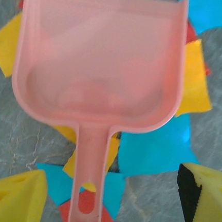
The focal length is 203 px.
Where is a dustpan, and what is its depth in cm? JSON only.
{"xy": [101, 73], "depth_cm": 19.0}
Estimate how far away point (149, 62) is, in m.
0.193
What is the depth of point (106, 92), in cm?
19.1
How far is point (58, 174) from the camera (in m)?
0.188
